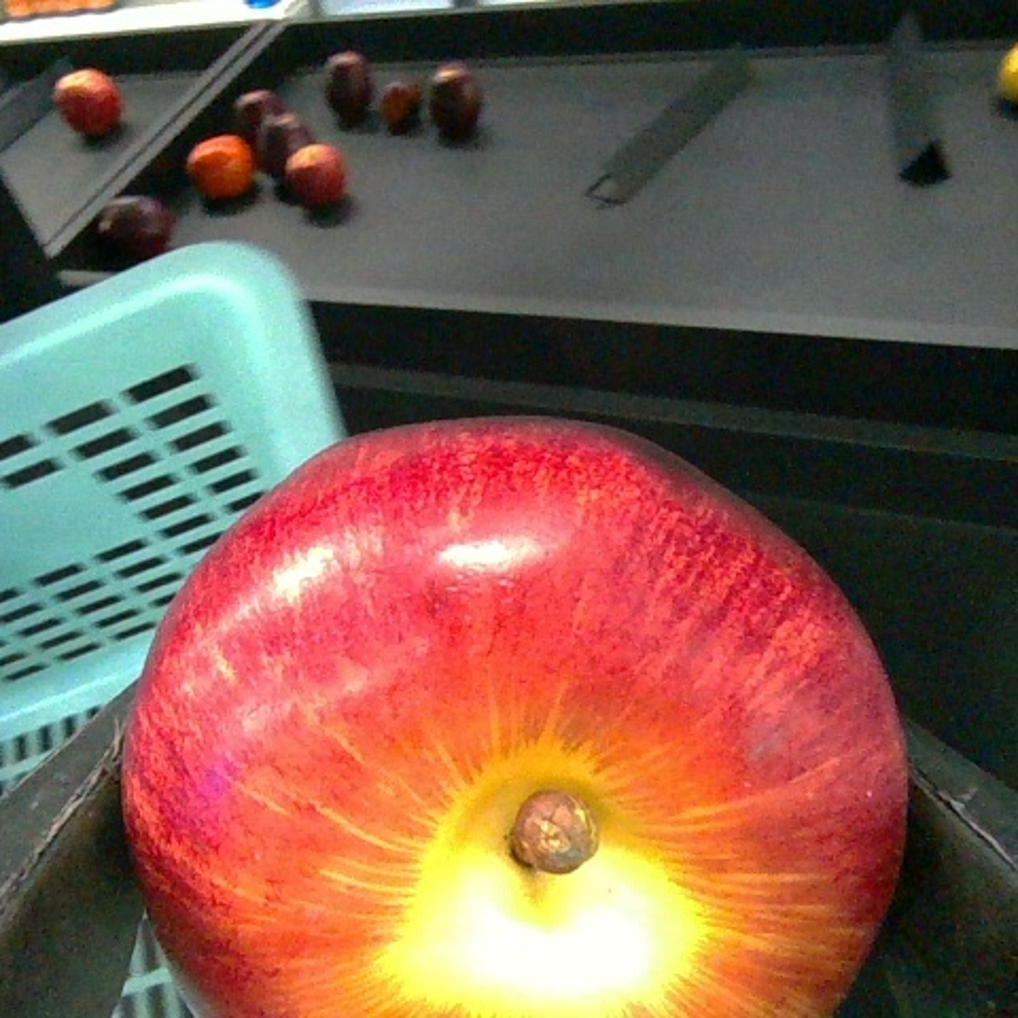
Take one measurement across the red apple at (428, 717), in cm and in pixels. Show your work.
Real size ≈ 6.6 cm
Endpoints: (134, 717), (898, 717)
Size in pixels = 898 - 134 = 764 px
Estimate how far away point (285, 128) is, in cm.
108.5
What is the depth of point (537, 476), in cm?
6.8
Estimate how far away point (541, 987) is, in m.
0.068
